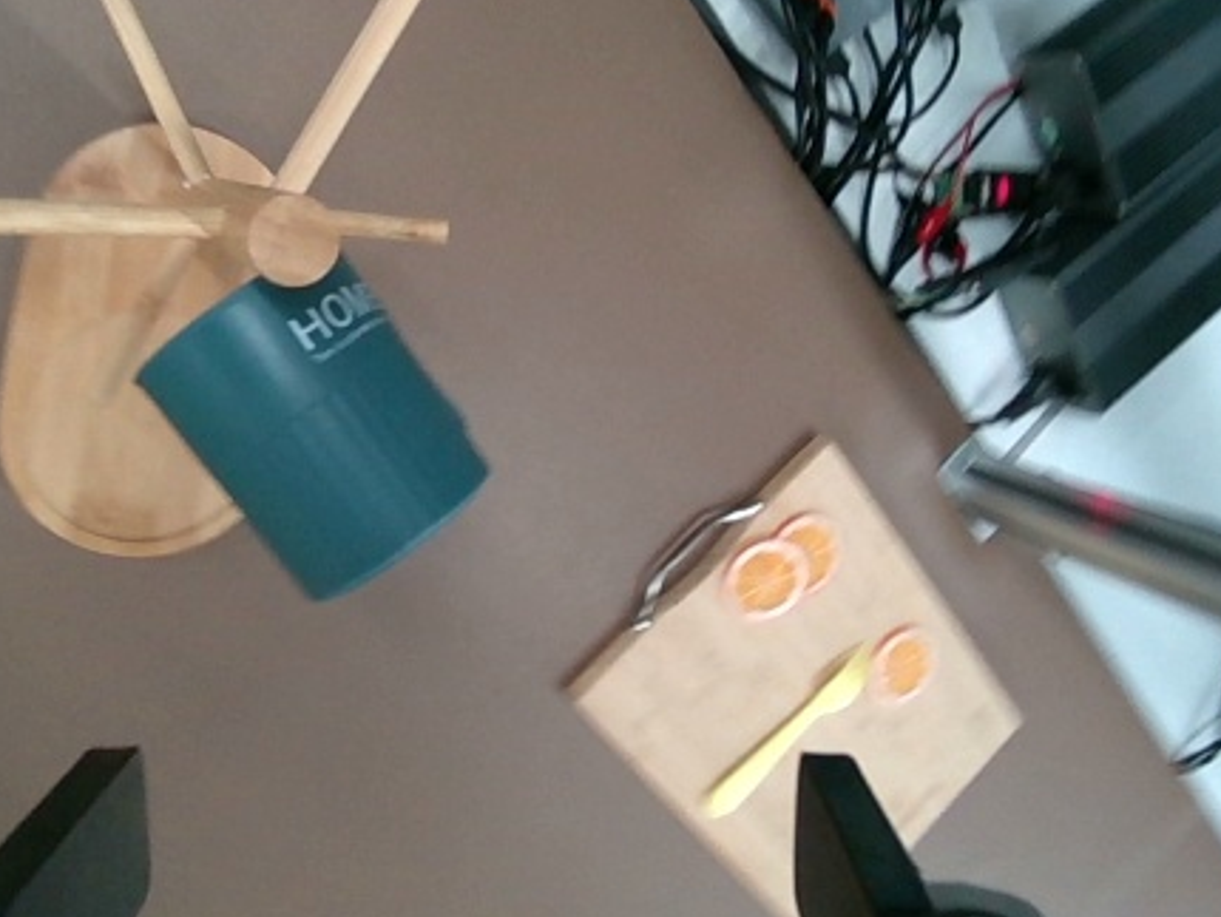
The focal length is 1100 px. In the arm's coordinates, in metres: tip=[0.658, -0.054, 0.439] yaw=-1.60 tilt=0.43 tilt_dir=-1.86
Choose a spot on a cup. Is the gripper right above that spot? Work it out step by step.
Cup: at (319, 447)
Spot straight below the gripper: (244, 489)
Error right in the image ≈ 0.021 m
Error up in the image ≈ 0.015 m
Image right, in the arm's axes = (cos(yaw), sin(yaw)) = (cos(-1.60), sin(-1.60)) = (-0.029, -1.000)
Image up, in the arm's axes = (-sin(yaw), cos(yaw)) = (1.000, -0.029)
Move = error right × image right + error up × image up = 0.021 × (-0.029, -1.000) + 0.015 × (1.000, -0.029) = (0.014, -0.021) m
Goal = tip + move = (0.658, -0.054) + (0.014, -0.021) = (0.672, -0.075) m
Length of the move = √(0.014² + (-0.021)²) = 0.025 m
Lined up (within 0.02 m)? 0.025 ≥ 0.02, so no
